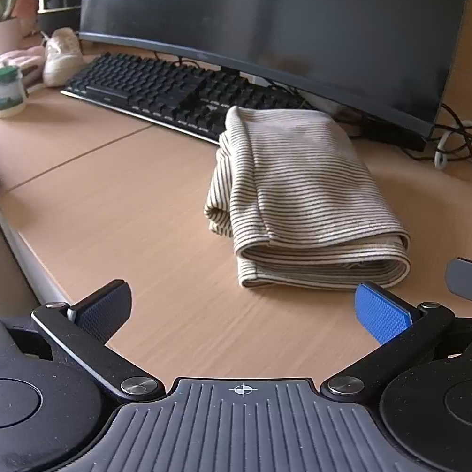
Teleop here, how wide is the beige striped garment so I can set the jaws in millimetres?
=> 164 mm.
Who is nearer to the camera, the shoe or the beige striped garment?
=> The beige striped garment.
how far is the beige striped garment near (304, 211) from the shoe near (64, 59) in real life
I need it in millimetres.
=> 580 mm.
